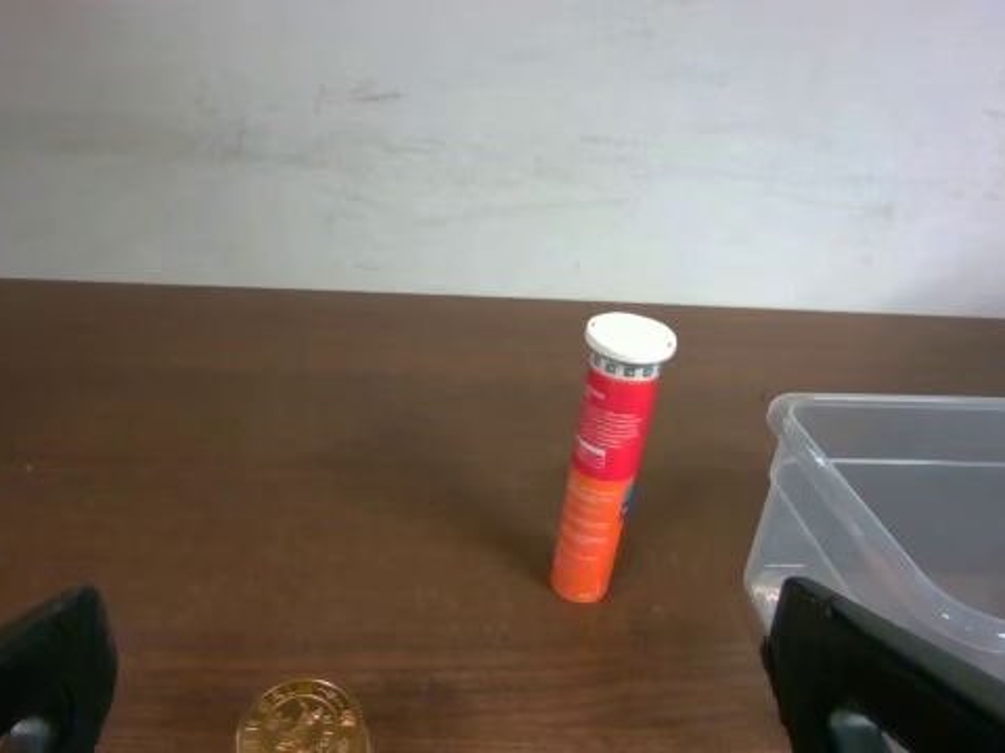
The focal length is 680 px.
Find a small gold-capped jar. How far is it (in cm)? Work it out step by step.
Location: (304, 720)
Edge pixels: (243, 715), (361, 715)
Size in pixels = 361 − 243 = 118 px
Actual size ≈ 3.6 cm
Depth = focal length × actual size / size in pixels = 680 × 3.6 / 118 = 20.7 cm
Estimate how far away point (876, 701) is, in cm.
7.3
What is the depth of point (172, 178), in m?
0.576
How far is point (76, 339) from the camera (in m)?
0.522
